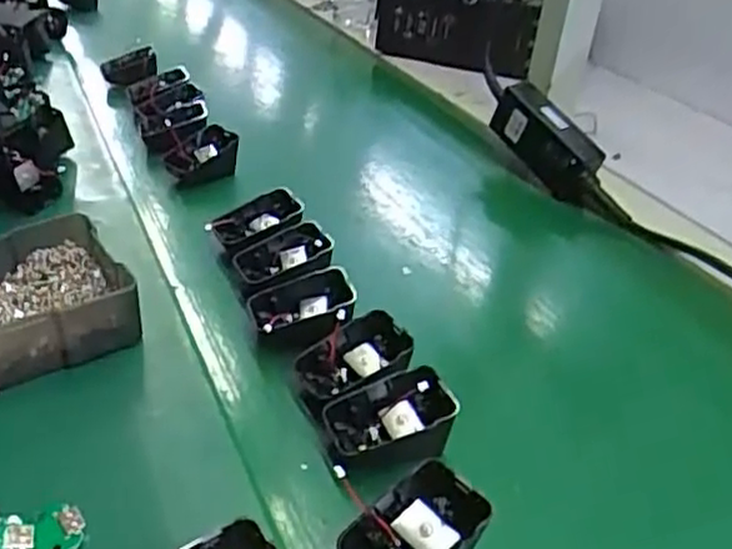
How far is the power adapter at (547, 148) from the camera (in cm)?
73.3
